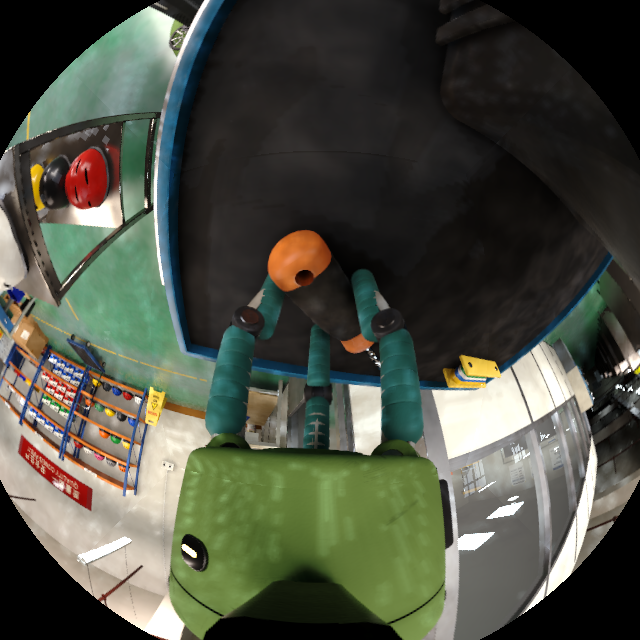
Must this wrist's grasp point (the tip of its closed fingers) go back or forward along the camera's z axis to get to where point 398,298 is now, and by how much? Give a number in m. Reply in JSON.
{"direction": "forward", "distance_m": 0.023}

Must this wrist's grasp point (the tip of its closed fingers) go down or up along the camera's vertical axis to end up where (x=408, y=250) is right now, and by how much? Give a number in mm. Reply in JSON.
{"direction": "up", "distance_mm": 36}

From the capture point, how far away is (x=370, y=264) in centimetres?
13.0

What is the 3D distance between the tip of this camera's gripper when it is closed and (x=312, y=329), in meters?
0.027

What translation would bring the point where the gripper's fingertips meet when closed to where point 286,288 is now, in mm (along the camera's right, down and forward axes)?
(-16, -8, -27)

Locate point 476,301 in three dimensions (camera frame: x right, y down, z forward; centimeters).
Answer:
(13.9, -1.6, 15.6)

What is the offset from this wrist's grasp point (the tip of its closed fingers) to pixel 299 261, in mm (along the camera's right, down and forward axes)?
(-9, -18, -37)

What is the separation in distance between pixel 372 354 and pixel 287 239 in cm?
12.6

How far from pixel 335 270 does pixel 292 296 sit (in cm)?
2.5

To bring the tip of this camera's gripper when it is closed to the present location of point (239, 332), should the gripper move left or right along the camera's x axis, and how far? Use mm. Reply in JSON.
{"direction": "left", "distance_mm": 31}

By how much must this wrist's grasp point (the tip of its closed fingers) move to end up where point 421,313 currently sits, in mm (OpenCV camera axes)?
(84, 2, 36)

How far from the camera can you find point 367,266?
0.431ft

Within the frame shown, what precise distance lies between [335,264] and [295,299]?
27 mm

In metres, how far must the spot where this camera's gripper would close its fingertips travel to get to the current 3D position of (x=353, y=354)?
0.093

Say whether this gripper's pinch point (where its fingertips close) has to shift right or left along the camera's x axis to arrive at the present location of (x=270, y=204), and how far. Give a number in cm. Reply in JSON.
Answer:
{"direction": "left", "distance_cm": 2.6}

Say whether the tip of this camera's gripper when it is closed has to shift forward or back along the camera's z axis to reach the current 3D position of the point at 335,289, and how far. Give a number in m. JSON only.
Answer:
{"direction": "back", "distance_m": 0.022}

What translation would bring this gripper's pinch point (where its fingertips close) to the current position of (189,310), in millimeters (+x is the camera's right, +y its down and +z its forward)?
(-106, 0, 24)

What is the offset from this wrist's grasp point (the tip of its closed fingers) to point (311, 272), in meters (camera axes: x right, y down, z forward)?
(-0.004, -0.016, -0.026)

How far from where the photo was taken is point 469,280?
139 mm

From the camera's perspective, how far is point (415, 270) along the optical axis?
13.3 cm
